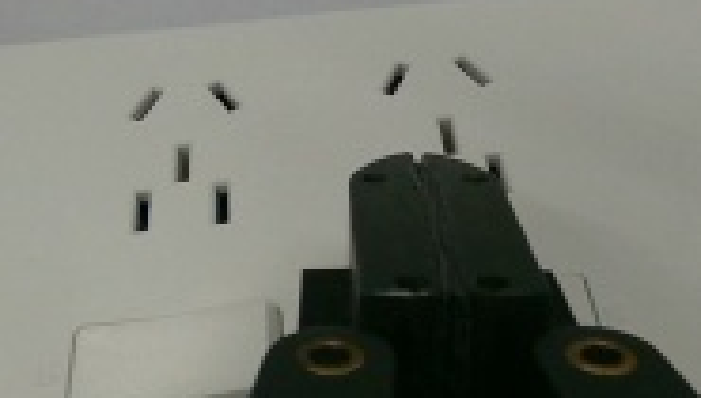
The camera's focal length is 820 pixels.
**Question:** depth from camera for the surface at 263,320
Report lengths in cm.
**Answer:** It's about 11.5 cm away.

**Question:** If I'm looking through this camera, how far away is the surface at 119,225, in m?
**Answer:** Close to 0.128 m.

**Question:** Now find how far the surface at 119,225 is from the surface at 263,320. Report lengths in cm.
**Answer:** Estimated: 3.0 cm.

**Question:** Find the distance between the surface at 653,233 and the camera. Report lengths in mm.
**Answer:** Estimated at 122 mm.

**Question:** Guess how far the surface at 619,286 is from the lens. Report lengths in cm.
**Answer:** It's roughly 11.7 cm from the lens.

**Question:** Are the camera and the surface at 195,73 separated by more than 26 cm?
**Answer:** no

